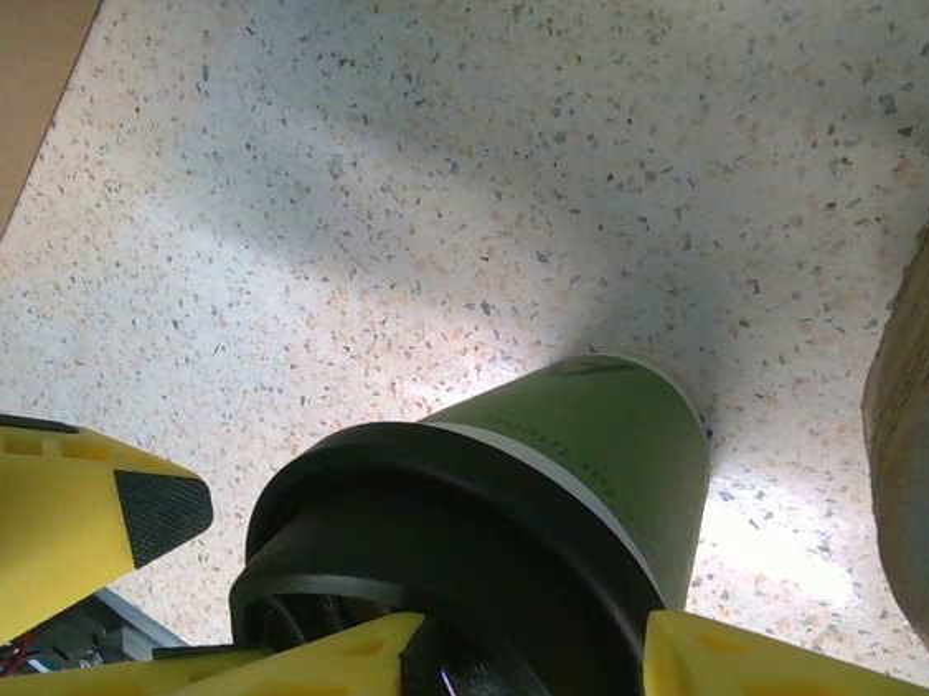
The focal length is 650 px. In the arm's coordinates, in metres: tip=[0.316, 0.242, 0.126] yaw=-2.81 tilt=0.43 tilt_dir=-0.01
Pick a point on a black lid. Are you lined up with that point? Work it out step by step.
Black lid: pixel (447, 528)
Spot straight below the gripper: (540, 642)
Gap right in the image ≈ -0.013 m
Gap up in the image ≈ 0.017 m
Image right, in the arm's axes = (cos(yaw), sin(yaw)) = (cos(-2.81), sin(-2.81)) = (-0.946, -0.326)
Image up, in the arm's axes = (-sin(yaw), cos(yaw)) = (0.326, -0.946)
Move = gap right × image right + gap up × image up = -0.013 × (-0.946, -0.326) + 0.017 × (0.326, -0.946) = (0.018, -0.012) m
New position = tip + move = (0.316, 0.242) + (0.018, -0.012) = (0.334, 0.230) m
Distance to move = √(0.018² + (-0.012)²) = 0.022 m
Lined up (within 0.02 m)? 0.022 ≥ 0.02, so no
